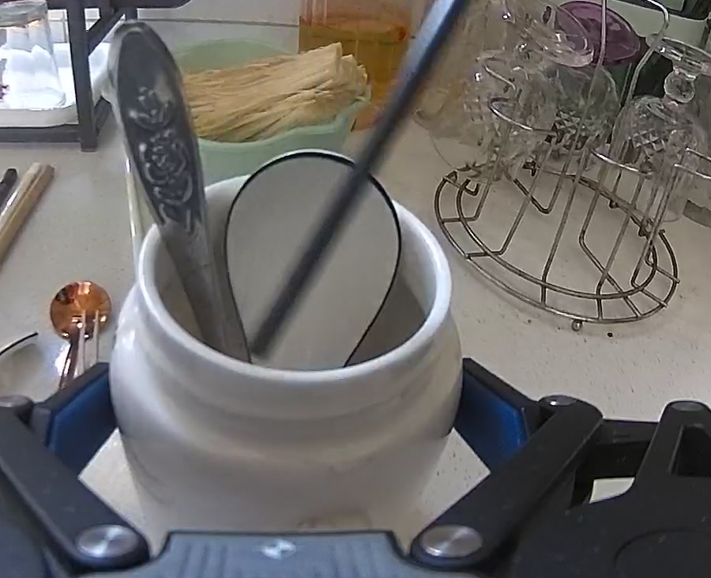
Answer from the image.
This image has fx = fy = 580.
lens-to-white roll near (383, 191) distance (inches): Not in the image.
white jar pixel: (280, 416)
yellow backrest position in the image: Yellow backrest not visible.
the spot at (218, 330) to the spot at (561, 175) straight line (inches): 13.4
